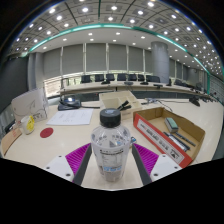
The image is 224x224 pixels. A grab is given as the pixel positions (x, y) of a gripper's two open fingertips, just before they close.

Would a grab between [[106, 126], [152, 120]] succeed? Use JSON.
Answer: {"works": false, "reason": "finger_hits_object"}

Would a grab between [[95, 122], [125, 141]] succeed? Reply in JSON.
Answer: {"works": true}

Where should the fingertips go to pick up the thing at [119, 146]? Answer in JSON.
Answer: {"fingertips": [[82, 133], [138, 128]]}

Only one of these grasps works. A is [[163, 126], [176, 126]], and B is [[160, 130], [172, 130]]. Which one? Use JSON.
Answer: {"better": "A", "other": "finger_hits_object"}

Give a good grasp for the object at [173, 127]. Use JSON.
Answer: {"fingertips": [[168, 130], [179, 131]]}

